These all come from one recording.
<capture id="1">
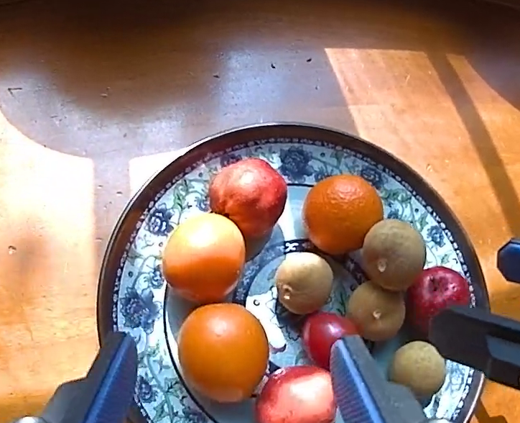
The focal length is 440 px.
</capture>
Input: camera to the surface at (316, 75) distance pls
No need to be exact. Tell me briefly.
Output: The depth is 27 centimetres.
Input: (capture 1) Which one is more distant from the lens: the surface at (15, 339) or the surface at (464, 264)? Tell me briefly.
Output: The surface at (464, 264), by depth.
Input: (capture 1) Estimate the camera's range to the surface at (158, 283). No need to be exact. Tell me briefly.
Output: About 18 centimetres from the camera.
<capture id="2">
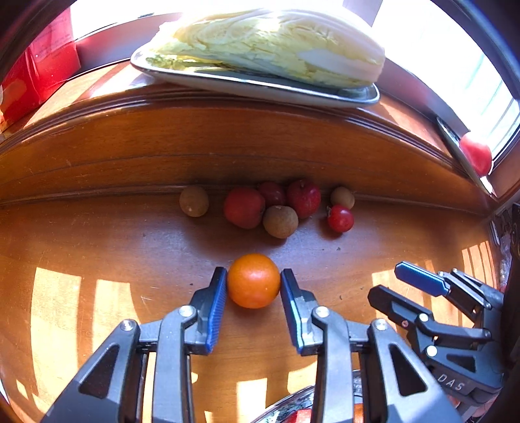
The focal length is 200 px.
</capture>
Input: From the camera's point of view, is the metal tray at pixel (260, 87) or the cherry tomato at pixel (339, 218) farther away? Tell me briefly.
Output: I'd go with the cherry tomato.
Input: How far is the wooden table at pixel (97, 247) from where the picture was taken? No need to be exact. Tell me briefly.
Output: Roughly 13 centimetres from the viewpoint.
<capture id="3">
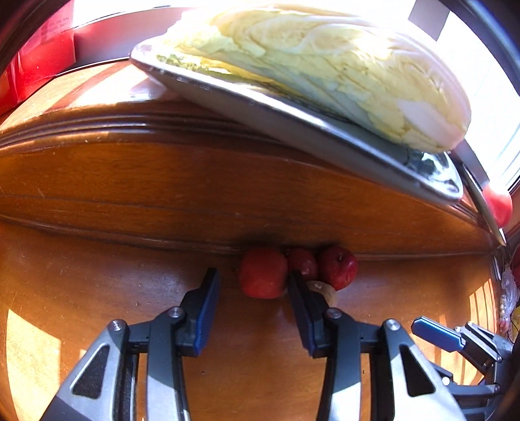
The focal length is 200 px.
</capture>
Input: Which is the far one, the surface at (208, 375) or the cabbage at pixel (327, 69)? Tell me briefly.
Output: It's the surface at (208, 375).
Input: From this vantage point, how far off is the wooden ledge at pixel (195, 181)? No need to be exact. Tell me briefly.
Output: I'd estimate 8 centimetres.
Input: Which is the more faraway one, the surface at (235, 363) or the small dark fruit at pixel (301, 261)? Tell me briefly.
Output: The small dark fruit at pixel (301, 261) is the more distant one.
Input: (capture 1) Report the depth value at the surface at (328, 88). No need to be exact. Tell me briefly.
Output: The depth is 26 centimetres.
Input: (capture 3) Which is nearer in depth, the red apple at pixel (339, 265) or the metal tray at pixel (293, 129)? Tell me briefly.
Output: The metal tray is closer to the camera.
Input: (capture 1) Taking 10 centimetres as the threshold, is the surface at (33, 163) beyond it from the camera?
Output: yes
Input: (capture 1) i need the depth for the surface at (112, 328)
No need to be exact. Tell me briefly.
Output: 16 centimetres, roughly.
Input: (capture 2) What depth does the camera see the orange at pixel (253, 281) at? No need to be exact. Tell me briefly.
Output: Roughly 11 centimetres from the viewpoint.
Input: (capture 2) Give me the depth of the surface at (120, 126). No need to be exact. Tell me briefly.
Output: The depth is 10 centimetres.
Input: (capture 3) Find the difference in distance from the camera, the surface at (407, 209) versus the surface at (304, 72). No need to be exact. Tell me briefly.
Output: Estimated 5 centimetres.
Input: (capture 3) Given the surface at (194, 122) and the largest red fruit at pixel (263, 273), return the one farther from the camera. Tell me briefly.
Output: Looks like the largest red fruit at pixel (263, 273).
